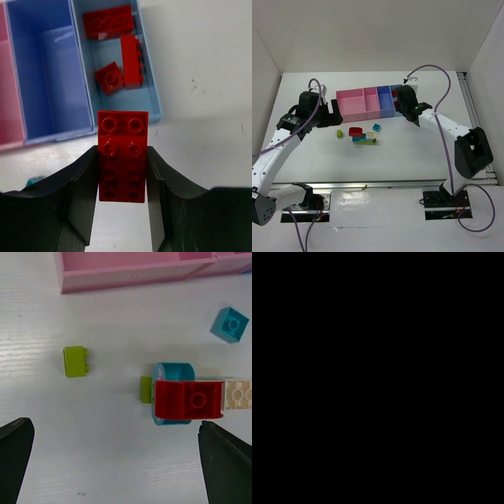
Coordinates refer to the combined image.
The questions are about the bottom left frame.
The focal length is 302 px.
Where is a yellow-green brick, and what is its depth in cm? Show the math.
Position in the image: (77, 361)
Endpoints: (75, 346), (77, 377)
Span in pixels = sqrt((77 - 75)^2 + (377 - 346)^2) = 31 px
True span ≈ 3.1 cm
Distance from the camera = focal length * true span / span in pixels = 302 * 3.1 / 31 = 30.2 cm
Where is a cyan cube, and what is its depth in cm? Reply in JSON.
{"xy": [230, 324], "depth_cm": 36.9}
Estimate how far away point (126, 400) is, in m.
0.356
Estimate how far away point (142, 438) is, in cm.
36.6
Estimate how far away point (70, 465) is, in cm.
34.7
